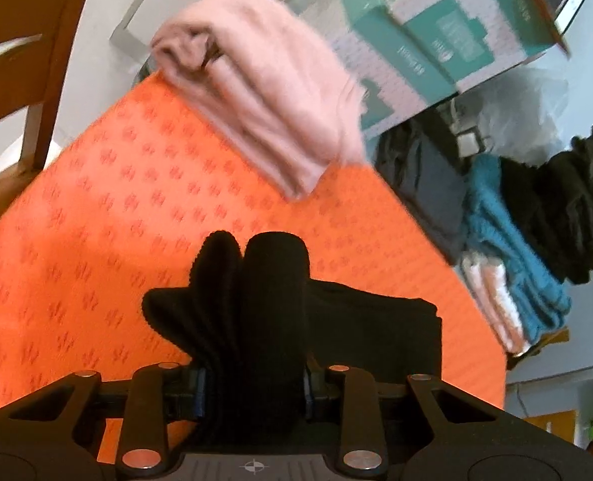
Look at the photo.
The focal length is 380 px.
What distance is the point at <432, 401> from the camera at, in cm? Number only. 8.0
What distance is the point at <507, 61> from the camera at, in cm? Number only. 34.1
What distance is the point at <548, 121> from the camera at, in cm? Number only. 68.3
